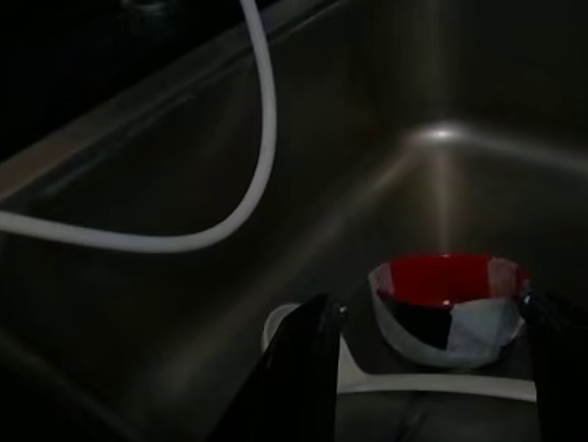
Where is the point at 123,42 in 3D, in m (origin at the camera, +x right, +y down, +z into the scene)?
(-0.117, -0.122, 0.465)

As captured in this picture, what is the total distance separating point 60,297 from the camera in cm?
38.3

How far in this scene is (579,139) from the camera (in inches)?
22.75

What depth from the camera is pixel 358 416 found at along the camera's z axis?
1.492ft

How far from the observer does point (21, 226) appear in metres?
0.365

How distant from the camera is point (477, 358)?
0.429 metres

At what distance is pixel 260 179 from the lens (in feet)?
1.548

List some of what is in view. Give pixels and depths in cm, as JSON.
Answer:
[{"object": "cup", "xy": [450, 310], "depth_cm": 42.5}]

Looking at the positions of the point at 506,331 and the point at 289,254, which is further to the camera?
the point at 289,254

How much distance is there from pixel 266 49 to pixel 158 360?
0.774 ft

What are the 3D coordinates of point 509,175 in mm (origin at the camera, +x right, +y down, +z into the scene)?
(206, -44, 608)

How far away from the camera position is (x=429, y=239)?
58.9cm

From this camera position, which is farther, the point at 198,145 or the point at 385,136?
the point at 385,136

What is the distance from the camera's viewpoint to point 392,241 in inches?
23.11

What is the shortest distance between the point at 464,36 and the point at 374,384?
328mm

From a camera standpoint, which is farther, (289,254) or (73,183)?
(289,254)

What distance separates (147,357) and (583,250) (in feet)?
1.166

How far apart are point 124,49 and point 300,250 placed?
0.210 meters
